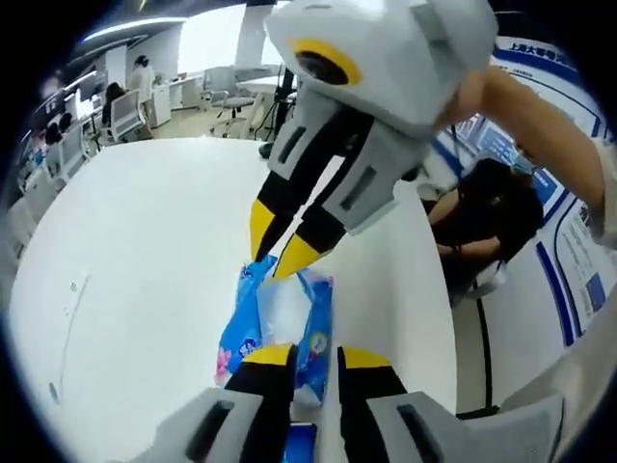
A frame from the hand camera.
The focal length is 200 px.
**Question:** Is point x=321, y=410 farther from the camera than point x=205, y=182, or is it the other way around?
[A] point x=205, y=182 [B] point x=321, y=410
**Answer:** A

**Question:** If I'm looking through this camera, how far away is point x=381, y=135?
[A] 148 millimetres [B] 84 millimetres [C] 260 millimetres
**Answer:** B

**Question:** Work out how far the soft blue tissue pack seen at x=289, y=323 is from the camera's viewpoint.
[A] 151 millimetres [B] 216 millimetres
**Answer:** A

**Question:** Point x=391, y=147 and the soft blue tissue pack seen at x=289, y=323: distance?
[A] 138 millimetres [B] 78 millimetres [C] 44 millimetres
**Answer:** A

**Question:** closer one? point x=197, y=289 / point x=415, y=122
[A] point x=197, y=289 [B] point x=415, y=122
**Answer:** B

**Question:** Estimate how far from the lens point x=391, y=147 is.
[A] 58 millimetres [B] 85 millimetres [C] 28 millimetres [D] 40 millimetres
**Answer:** B

